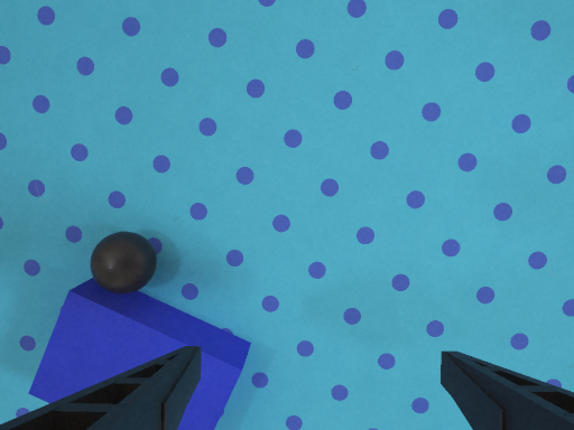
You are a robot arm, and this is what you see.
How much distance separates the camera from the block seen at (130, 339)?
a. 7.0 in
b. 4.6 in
a
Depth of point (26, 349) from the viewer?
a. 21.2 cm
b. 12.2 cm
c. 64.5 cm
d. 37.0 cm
a
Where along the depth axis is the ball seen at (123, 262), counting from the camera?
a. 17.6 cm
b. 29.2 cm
a
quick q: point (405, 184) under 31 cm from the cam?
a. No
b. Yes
b
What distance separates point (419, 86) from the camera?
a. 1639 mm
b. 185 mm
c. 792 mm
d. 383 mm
b
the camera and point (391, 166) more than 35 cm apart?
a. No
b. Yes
a
